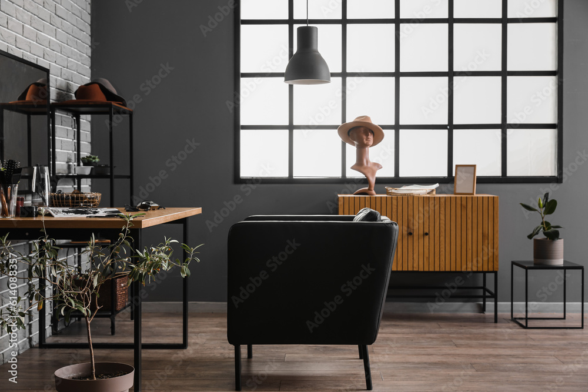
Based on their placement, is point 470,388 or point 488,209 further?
point 488,209

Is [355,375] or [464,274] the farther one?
[464,274]

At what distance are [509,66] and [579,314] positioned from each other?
2.21 meters

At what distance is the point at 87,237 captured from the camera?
2.51m

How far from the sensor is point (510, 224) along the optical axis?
14.7 feet

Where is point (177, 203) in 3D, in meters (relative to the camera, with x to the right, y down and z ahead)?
(-1.02, 0.07, 4.56)

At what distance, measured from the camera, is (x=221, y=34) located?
4535mm

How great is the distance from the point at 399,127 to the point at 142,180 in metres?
2.32

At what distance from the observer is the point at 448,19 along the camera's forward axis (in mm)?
4508

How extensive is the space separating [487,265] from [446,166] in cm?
96

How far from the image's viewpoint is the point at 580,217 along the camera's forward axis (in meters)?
4.46

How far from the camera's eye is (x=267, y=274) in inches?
102

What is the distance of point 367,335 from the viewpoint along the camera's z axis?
8.73ft

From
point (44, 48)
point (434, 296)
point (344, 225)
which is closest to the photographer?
point (344, 225)

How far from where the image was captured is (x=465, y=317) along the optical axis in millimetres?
4312

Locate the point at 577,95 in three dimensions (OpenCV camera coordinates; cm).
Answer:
(243, -86, 443)

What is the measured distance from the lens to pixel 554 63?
177 inches

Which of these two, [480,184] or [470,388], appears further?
[480,184]

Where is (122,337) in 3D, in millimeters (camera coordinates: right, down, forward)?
(-1230, 1017, 3709)

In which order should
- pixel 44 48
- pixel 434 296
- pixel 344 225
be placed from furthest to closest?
pixel 434 296 > pixel 44 48 > pixel 344 225

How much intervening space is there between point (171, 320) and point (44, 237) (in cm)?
190

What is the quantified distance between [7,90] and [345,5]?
9.27 feet

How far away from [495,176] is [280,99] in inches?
79.2
